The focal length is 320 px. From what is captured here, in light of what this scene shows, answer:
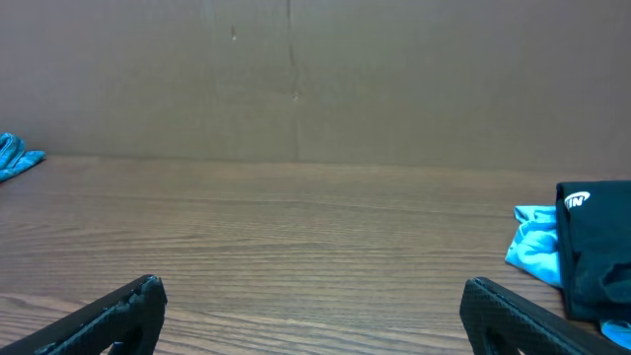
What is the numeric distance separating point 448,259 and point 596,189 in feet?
0.567

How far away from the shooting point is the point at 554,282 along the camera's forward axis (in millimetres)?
331

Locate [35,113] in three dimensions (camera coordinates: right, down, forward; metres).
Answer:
(-0.594, -0.133, 0.680)

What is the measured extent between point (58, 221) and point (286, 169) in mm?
367

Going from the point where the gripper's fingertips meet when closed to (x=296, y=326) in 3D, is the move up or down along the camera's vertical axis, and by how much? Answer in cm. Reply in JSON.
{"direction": "down", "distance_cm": 10.6}

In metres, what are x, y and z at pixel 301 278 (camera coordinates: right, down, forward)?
(-0.012, 0.114, 0.355)

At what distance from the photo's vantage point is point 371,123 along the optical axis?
1.937 ft

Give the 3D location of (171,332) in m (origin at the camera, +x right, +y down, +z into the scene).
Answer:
(-0.131, 0.146, 0.295)

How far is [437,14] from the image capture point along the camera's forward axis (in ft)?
1.643

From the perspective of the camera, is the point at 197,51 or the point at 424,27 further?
the point at 197,51

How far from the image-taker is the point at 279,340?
0.938 ft

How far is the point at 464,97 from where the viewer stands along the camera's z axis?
1.798 feet

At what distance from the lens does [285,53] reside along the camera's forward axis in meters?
0.557

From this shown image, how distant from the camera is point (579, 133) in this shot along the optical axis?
547 mm

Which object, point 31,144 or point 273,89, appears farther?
point 31,144

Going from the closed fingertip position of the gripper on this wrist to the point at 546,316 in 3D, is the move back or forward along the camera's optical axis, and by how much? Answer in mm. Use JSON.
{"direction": "back", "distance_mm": 28}

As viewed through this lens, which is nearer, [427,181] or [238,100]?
[427,181]

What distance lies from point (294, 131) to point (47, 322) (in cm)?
44.4

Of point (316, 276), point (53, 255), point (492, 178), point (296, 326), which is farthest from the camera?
point (492, 178)

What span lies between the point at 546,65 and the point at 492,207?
252 millimetres

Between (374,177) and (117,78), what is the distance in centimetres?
52.8

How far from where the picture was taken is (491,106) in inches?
21.59

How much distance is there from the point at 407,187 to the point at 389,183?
0.031 meters

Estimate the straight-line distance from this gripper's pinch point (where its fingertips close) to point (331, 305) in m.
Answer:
0.245

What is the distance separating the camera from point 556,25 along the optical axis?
0.485 meters

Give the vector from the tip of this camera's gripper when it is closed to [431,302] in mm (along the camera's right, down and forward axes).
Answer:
(120, 92, 226)

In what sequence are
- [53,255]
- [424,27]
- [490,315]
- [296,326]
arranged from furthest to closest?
[424,27] → [53,255] → [296,326] → [490,315]
